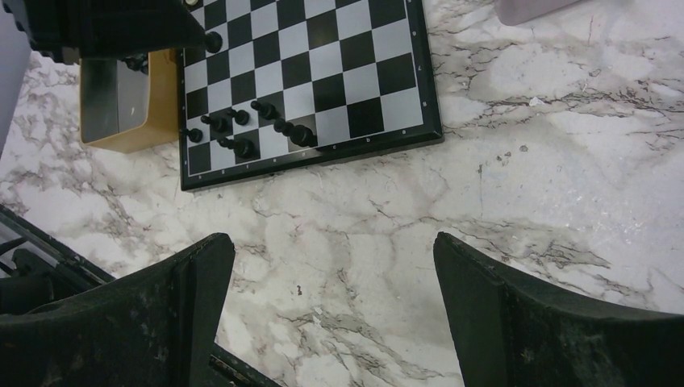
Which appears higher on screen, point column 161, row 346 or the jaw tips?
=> the jaw tips
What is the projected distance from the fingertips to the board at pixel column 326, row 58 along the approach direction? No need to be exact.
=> 23 cm
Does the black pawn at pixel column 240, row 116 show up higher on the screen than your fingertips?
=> yes
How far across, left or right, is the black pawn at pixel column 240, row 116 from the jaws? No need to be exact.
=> 10 cm left
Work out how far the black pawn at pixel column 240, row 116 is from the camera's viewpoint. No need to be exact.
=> 36 cm
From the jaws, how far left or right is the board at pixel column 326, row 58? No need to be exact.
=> 1 cm left
